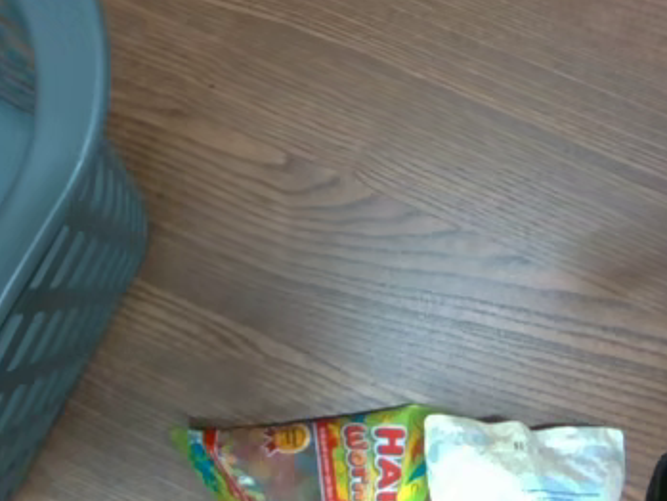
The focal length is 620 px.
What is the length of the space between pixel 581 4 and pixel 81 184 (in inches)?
16.73

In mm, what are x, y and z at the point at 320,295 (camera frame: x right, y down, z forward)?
(-10, 32, 436)

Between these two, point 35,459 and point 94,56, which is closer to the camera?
point 94,56

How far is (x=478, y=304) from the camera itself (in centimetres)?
44.0

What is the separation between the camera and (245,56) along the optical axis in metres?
0.451

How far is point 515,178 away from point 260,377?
229 millimetres

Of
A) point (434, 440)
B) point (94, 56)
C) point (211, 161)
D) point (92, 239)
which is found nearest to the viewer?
point (94, 56)

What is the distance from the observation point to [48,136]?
0.522 feet

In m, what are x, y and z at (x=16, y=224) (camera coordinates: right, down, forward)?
(-0.082, -0.007, 0.158)

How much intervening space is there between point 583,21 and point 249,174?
10.63 inches

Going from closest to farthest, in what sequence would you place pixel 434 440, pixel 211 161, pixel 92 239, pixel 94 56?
pixel 94 56, pixel 92 239, pixel 434 440, pixel 211 161

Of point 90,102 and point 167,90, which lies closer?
point 90,102

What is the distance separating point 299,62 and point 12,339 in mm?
300

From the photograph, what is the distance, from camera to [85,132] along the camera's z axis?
0.526ft

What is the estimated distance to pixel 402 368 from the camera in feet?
1.422

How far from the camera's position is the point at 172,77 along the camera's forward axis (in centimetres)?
44.7

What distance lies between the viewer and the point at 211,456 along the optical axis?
15.72 inches

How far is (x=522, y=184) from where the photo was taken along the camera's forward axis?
45.1 centimetres

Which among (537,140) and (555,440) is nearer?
(555,440)

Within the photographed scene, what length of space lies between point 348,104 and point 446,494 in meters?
0.274

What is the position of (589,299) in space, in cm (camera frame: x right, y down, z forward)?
(18.1, 3.5, 44.5)

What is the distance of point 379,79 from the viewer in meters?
0.454

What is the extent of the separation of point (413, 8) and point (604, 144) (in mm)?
170
